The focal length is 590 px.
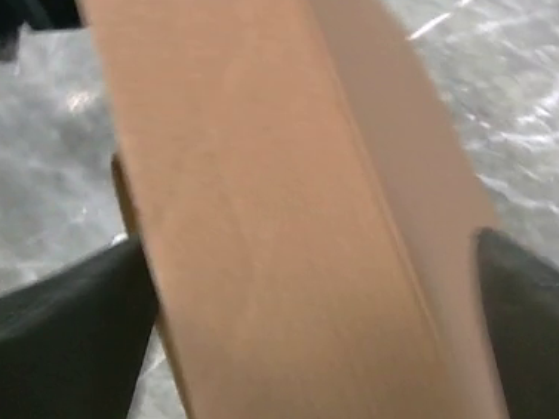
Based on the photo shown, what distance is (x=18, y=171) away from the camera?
430 mm

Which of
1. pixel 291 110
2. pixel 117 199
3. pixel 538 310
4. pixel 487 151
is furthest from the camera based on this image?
pixel 117 199

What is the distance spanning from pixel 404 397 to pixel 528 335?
26 millimetres

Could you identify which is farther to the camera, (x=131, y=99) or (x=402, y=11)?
(x=402, y=11)

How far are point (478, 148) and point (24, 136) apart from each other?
0.319 meters

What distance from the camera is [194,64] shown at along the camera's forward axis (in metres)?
0.128

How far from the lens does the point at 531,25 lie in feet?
1.242

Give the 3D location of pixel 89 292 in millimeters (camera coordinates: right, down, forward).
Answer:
(-34, 15, 110)

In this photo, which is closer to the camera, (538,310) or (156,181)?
(538,310)

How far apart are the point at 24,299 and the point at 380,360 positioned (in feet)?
0.208

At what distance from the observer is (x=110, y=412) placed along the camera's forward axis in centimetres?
12.1

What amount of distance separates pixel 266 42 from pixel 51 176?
34.0cm

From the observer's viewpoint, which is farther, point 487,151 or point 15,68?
point 15,68

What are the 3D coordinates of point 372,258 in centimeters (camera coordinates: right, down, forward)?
(1.9, 1.0, 11.5)

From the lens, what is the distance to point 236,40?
4.96 inches

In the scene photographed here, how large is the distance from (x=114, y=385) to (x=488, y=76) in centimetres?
33.7

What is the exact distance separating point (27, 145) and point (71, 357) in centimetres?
36.3

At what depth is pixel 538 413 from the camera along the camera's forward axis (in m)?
0.101

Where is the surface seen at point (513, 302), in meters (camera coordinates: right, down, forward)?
(0.047, 0.019, 0.114)

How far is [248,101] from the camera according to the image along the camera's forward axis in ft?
0.405

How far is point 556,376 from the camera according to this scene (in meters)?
0.092

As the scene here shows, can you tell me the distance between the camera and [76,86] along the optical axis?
16.82 inches

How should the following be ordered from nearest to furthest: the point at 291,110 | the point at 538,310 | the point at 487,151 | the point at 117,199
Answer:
the point at 538,310 → the point at 291,110 → the point at 487,151 → the point at 117,199
